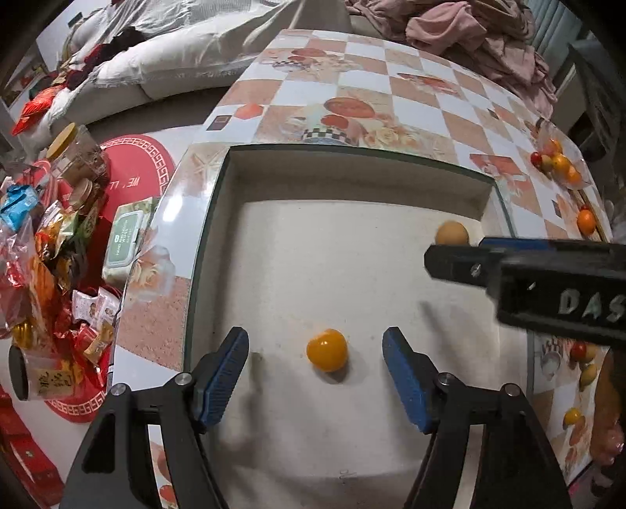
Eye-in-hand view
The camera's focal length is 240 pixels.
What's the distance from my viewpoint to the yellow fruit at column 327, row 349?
About 11.6 cm
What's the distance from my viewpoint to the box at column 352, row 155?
About 15.0 cm
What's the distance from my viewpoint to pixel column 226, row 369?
About 8.7 cm
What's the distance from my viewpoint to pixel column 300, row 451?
About 11.2 cm
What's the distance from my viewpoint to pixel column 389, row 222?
About 16.5 cm
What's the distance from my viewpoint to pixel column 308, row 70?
About 23.8 cm
